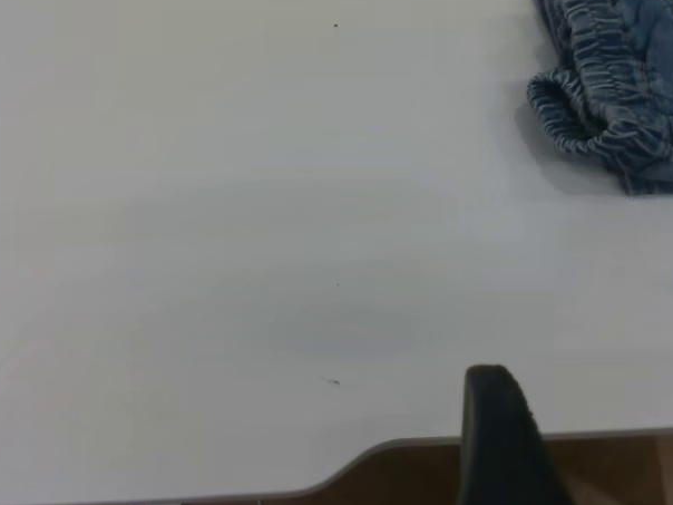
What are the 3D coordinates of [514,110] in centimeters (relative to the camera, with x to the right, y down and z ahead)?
(13.3, -10.6, 51.3)

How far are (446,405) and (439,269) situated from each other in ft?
0.30

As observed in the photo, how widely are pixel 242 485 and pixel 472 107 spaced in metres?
0.32

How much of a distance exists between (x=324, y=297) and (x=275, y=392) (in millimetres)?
69

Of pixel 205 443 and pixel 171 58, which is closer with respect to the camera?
pixel 205 443

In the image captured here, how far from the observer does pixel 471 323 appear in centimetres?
42.5

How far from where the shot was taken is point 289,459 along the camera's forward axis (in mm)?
385

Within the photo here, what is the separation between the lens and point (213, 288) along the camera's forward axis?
0.44 m

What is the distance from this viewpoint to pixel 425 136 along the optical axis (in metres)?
0.50

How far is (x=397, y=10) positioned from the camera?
0.57m

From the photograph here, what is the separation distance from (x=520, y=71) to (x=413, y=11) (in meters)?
0.11

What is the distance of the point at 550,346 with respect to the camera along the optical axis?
417 mm

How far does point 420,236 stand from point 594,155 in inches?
5.17

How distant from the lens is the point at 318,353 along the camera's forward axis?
416 mm

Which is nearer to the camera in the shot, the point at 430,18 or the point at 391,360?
the point at 391,360

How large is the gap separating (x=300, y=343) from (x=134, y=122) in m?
0.22

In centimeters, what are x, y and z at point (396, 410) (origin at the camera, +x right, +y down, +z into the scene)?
(3.5, 9.2, 39.7)

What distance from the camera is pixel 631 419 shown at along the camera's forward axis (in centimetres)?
39.2

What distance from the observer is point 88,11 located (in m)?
0.58

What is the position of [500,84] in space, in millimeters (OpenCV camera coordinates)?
(126, -130, 527)
